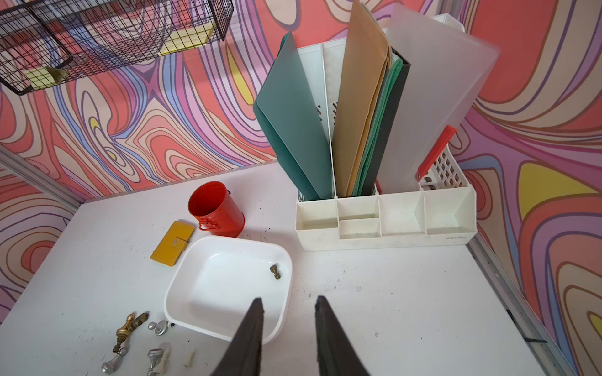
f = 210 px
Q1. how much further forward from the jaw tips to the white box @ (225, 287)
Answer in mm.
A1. 264 mm.

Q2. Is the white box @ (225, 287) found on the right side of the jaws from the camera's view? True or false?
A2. False.

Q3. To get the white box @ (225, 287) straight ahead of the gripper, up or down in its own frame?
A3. Down.

